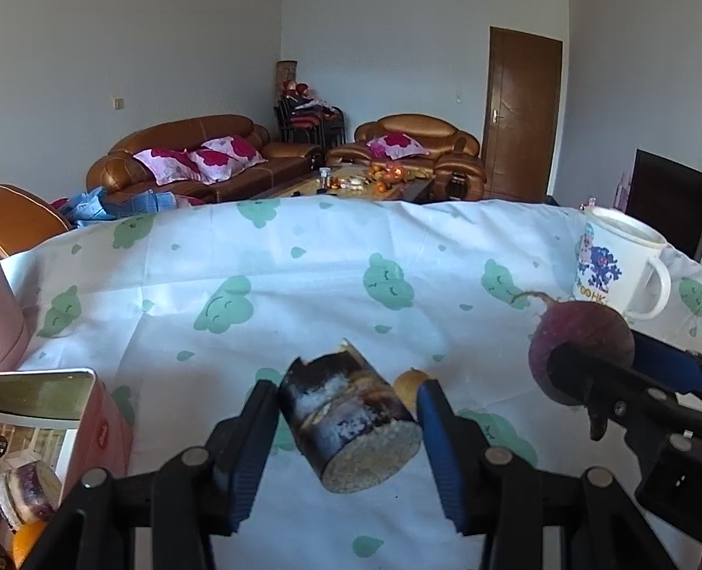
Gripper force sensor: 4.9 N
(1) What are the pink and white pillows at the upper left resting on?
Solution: The pink and white pillows are resting on a brown sofa.
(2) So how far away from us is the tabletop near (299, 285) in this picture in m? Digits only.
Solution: 0.31
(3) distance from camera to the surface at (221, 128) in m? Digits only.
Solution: 2.89
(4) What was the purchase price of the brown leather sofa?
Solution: The photo cannot show that.
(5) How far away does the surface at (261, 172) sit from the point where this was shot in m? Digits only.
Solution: 2.62
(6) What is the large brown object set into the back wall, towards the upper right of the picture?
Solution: A closed door.
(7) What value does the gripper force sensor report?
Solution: 4.9 N.
